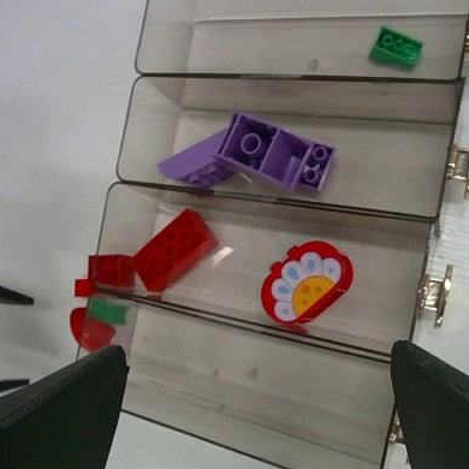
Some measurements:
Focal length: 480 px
Suppose the frame gets spun around a half turn. Would the purple brick at [195, 165] then be to the left or right of the small dark green lego at [396, 48]? Return JSON. -> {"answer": "right"}
With x set to the small dark green lego at [396, 48]'s center column, would img[:, :x] contain the purple brick at [195, 165]'s center? Return JSON. -> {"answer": "yes"}
If you ran np.flipud on the photo, which side would the green brick at [101, 309] appear on, right or left? Return JSON. -> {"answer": "left"}
If the green brick at [101, 309] were pushed directly away from the centre of the photo, which way would it move in the image, right or left? Return JSON. -> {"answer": "left"}
